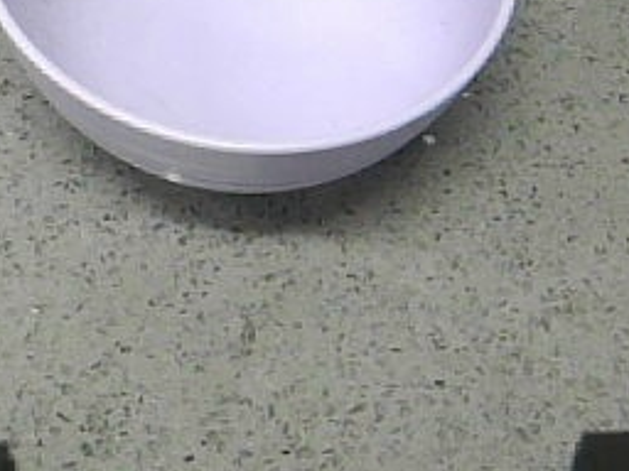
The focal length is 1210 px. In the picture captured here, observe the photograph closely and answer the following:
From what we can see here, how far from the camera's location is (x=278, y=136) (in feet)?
1.04

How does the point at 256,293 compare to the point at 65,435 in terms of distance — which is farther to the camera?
the point at 256,293

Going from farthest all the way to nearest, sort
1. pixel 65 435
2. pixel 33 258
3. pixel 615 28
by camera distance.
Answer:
1. pixel 615 28
2. pixel 33 258
3. pixel 65 435

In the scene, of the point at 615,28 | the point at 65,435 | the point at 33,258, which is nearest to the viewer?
the point at 65,435

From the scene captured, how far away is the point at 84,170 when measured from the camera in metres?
0.32

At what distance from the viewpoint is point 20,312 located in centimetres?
29.7

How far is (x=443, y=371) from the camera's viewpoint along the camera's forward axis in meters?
0.30

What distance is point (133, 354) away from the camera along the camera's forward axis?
295mm

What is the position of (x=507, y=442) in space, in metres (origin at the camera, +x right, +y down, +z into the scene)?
(0.047, 0.050, 0.297)

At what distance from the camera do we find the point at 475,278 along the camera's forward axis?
0.32m

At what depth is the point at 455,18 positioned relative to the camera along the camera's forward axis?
0.31 metres

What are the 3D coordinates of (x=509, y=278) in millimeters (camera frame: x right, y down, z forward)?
(51, 11, 320)

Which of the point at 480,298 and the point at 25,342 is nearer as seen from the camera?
the point at 25,342

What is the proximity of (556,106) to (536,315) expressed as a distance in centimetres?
6.9

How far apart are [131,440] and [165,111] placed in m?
0.09

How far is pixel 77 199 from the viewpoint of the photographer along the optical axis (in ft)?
1.03

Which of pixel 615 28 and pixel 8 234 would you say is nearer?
pixel 8 234

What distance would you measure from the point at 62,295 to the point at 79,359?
0.058ft

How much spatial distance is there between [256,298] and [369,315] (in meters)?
0.03

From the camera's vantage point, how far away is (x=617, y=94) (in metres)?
0.35

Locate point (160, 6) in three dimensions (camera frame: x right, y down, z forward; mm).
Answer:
(-42, -63, 330)

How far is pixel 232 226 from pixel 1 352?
0.217 feet

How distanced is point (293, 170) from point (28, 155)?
8.4 cm
